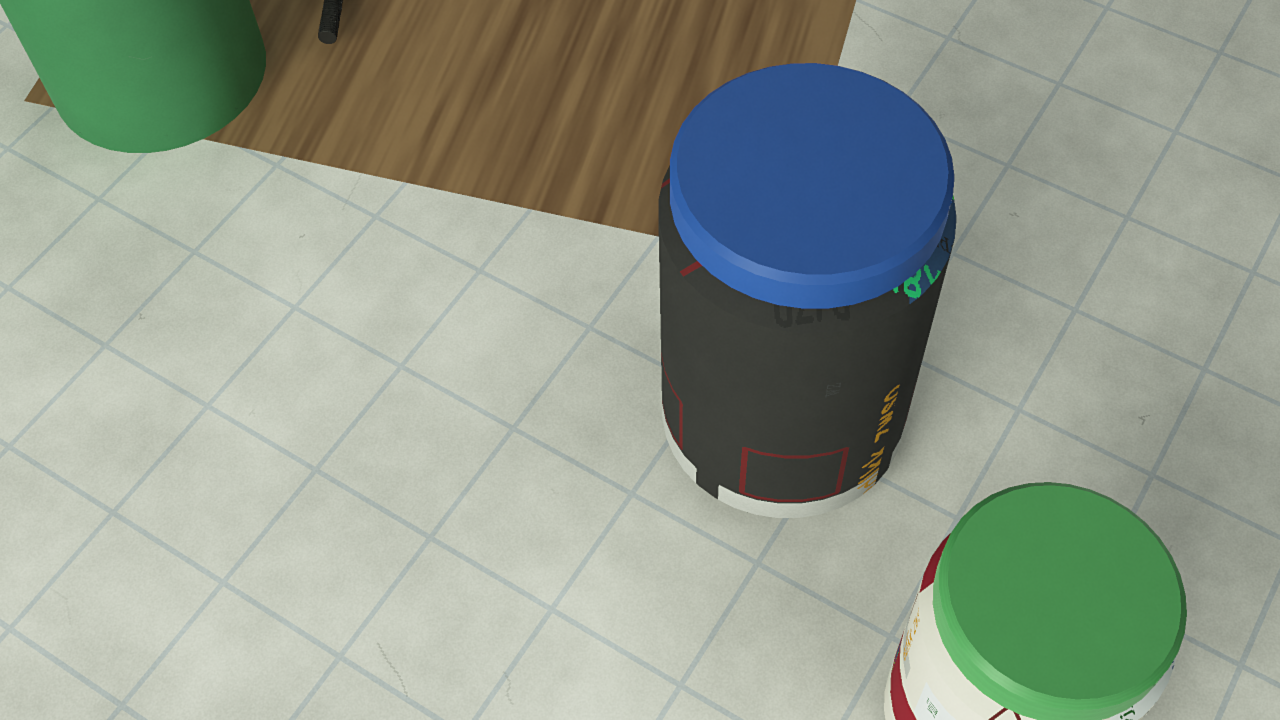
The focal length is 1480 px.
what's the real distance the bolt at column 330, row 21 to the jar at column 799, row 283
I get 0.308m.

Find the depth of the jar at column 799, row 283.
0.386m, roughly.

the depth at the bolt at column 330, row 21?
0.614m.

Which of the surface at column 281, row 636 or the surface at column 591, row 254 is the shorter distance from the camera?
Pretty sure it's the surface at column 281, row 636.

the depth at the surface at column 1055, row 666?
Its depth is about 0.366m.

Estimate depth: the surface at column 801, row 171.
0.403m from the camera.

